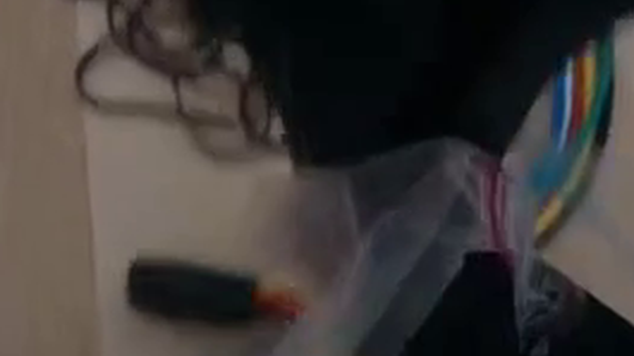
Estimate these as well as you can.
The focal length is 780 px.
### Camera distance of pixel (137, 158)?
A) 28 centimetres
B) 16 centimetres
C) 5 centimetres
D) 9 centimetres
A

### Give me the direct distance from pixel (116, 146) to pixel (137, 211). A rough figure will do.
3 centimetres.

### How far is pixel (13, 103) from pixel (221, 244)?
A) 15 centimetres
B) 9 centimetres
B

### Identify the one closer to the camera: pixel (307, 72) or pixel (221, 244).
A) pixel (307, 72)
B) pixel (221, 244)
A

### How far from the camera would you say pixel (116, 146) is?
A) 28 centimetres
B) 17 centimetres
A

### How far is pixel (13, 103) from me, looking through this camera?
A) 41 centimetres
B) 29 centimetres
B

